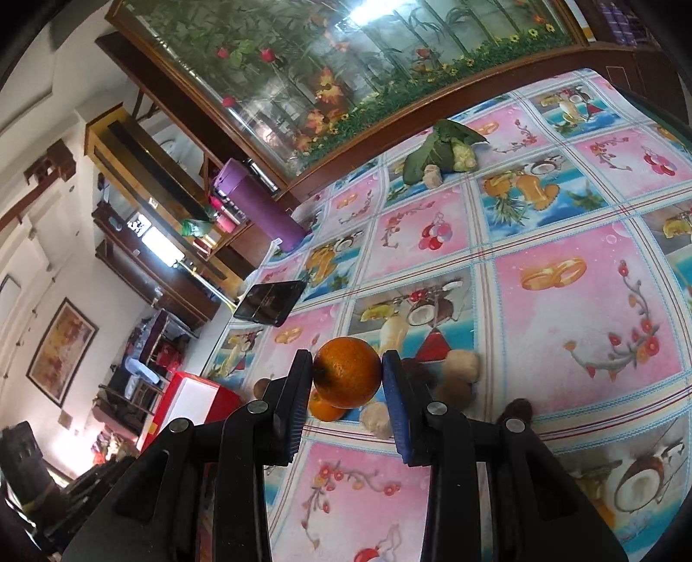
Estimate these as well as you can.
Let me know the depth of the surface at (220, 349).
Approximately 0.427 meters.
What distance is the surface at (257, 194) from the camera at?
Approximately 0.470 meters.
I'd like the distance from the camera to the surface at (261, 158).
Approximately 1.337 meters.
Let me know the depth of the surface at (366, 455).
Approximately 0.156 meters.
Which one is farther, camera-wise: the surface at (373, 378) or the surface at (131, 187)?
The surface at (131, 187).
